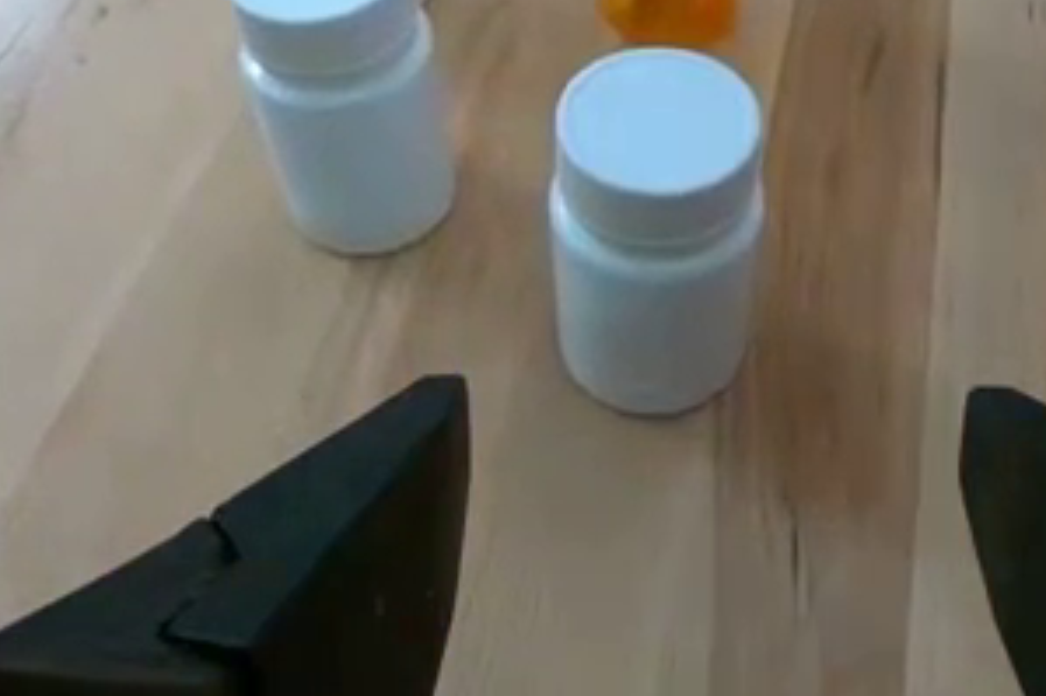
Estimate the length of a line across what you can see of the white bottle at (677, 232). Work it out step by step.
Real size ≈ 3.7 cm
Edge pixels: (554, 232), (760, 232)
Apparent size = 760 - 554 = 206 px
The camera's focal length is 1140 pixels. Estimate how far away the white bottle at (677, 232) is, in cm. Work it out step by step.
Depth = focal length × real size / apparent size = 1140 × 3.7 / 206 = 20.5 cm
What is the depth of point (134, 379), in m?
0.243
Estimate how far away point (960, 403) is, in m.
0.240
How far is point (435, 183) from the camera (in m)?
0.258
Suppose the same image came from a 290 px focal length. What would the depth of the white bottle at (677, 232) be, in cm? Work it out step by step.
Depth = focal length × real size / apparent size = 290 × 3.7 / 206 = 5.2 cm
